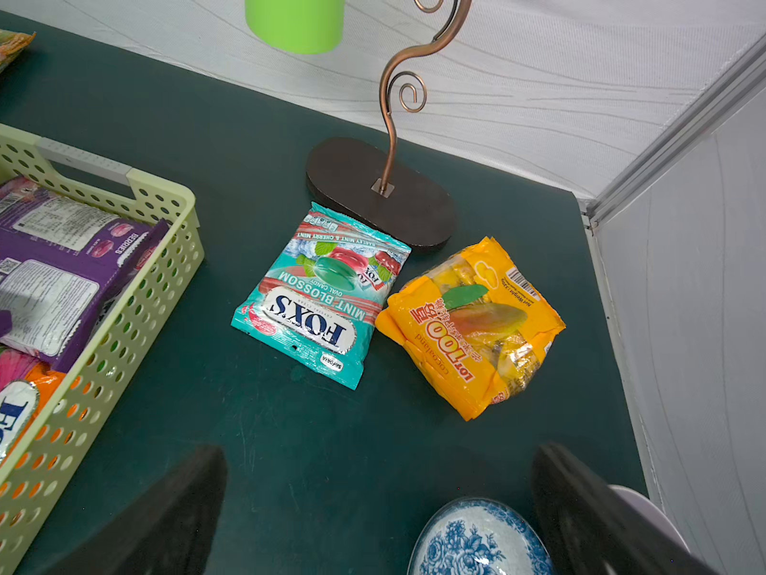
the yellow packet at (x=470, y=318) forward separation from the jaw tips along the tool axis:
22.7 cm
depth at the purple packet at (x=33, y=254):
26.8 cm
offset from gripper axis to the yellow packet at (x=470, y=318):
right: 9.9 cm, down: 9.9 cm
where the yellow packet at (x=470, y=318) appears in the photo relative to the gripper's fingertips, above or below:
above
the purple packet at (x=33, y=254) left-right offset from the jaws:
left: 28.7 cm
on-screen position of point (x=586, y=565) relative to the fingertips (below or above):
below
